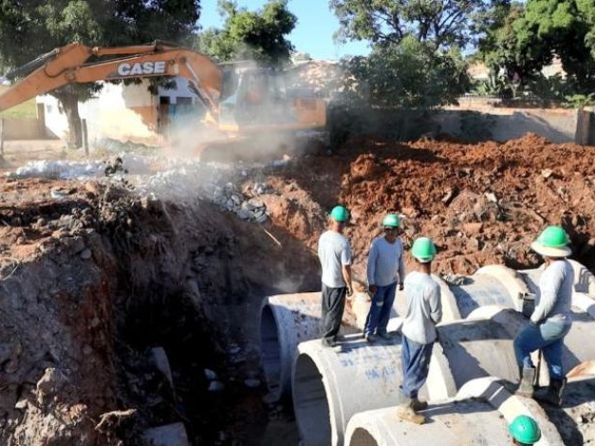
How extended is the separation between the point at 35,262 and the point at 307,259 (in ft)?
16.6

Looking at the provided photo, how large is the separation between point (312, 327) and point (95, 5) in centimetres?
1096

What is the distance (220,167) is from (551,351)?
7.64m

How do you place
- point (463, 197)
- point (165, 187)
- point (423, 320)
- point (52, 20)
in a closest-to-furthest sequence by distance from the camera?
point (423, 320)
point (165, 187)
point (463, 197)
point (52, 20)

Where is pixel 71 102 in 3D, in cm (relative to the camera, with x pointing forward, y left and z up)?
(1725, 672, 360)

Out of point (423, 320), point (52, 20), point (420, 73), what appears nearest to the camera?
point (423, 320)

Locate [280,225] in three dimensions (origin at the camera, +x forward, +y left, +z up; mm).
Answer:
(10442, 306, -43)

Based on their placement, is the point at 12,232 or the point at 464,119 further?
the point at 464,119

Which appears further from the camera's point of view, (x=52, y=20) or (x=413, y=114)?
(x=413, y=114)

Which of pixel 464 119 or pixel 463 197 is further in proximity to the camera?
pixel 464 119

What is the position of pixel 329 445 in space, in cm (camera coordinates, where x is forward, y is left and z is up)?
(678, -37, -259)

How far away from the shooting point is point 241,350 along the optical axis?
8692 mm

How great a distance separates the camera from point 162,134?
1802 cm

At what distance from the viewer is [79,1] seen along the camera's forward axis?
14.1 meters

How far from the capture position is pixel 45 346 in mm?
5541

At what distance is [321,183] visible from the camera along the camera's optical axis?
12.0 m

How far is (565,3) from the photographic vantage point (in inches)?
999

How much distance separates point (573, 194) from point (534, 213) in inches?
56.9

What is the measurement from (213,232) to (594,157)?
33.1ft

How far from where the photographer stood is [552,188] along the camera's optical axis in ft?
41.2

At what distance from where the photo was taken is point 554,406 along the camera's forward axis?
4.94 meters

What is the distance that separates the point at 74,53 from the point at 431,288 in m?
8.23

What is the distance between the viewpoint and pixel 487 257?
1002 cm
